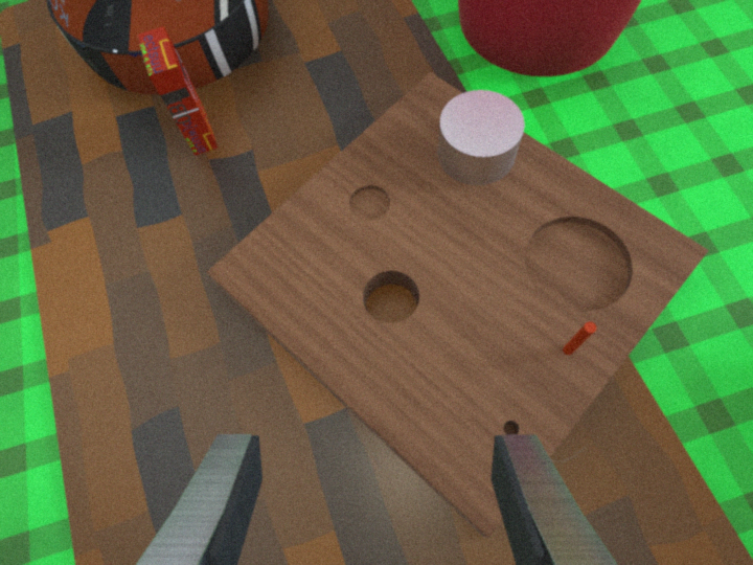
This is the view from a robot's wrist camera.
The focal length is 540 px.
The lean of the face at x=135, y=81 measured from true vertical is 6 degrees.
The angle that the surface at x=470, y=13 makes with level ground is 83 degrees.
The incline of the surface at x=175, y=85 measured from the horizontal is 90 degrees.
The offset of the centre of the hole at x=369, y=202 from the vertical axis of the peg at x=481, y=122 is 0.060 m.
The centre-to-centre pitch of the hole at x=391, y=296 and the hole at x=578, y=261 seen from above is 0.087 m.
